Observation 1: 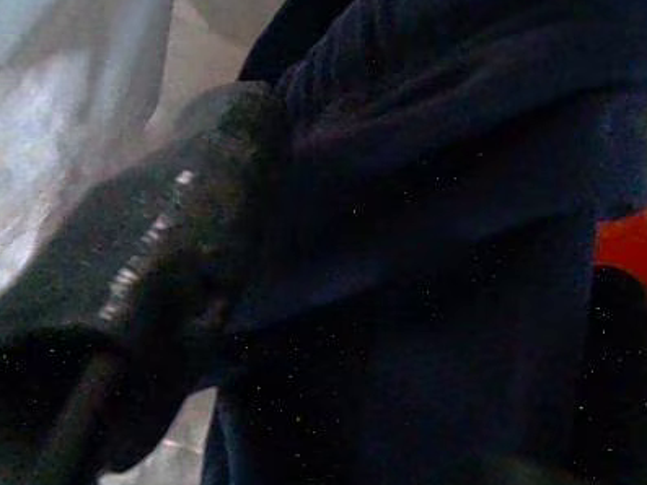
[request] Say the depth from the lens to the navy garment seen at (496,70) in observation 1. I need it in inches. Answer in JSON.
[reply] {"value_in": 3.0}
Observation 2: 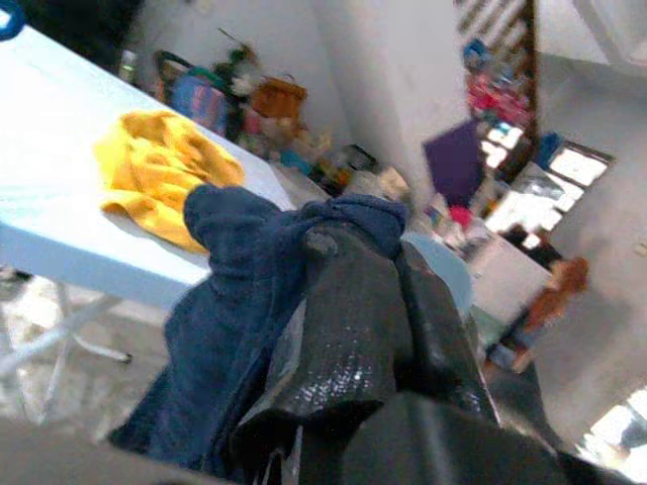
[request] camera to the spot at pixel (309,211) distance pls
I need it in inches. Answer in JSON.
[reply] {"value_in": 3.9}
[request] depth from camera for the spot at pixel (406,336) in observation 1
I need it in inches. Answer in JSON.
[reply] {"value_in": 3.4}
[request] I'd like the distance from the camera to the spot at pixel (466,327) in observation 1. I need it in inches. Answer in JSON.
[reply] {"value_in": 3.2}
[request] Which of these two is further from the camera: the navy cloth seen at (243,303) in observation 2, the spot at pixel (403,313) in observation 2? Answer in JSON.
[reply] {"value": "navy cloth seen at (243,303) in observation 2"}
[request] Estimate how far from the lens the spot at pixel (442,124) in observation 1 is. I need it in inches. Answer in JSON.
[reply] {"value_in": 3.1}
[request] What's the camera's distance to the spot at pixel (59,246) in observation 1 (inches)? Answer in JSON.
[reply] {"value_in": 2.4}
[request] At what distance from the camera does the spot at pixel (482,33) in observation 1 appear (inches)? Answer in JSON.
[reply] {"value_in": 3.4}
